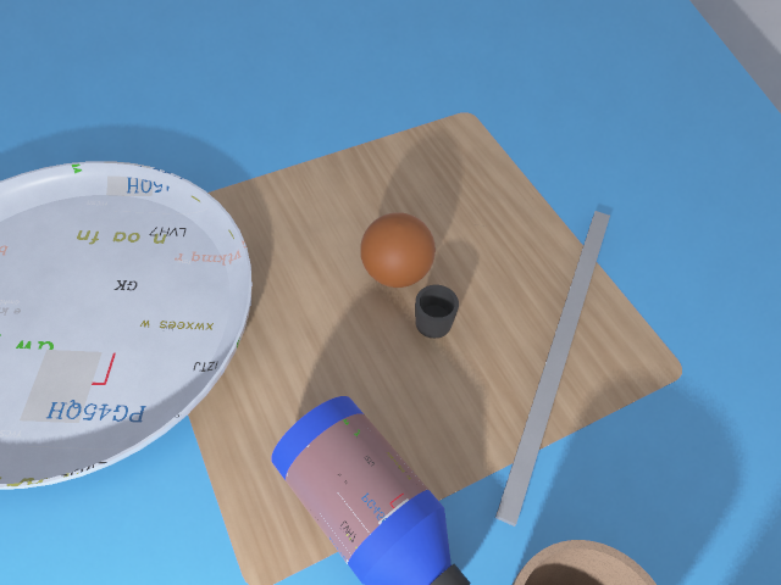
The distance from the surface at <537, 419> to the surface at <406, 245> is 0.150 m.
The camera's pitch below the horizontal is 56 deg.
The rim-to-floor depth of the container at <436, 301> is 0.021 m.
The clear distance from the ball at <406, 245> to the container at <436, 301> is 0.010 m.
